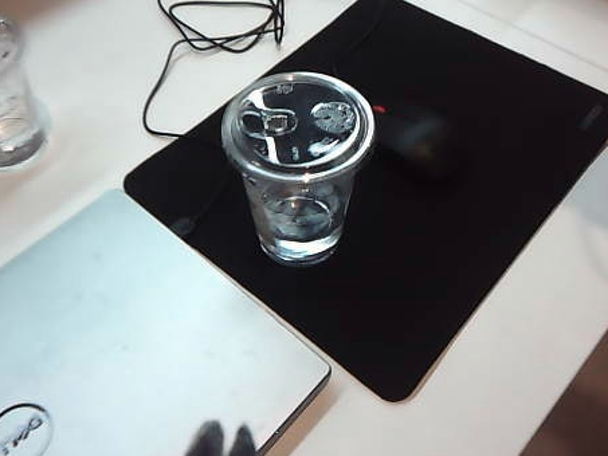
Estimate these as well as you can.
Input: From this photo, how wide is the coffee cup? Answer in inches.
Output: 3.4 inches
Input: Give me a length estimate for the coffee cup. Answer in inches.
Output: 5.2 inches
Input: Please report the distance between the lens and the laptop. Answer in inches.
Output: 15.4 inches
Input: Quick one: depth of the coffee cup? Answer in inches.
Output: 14.1 inches
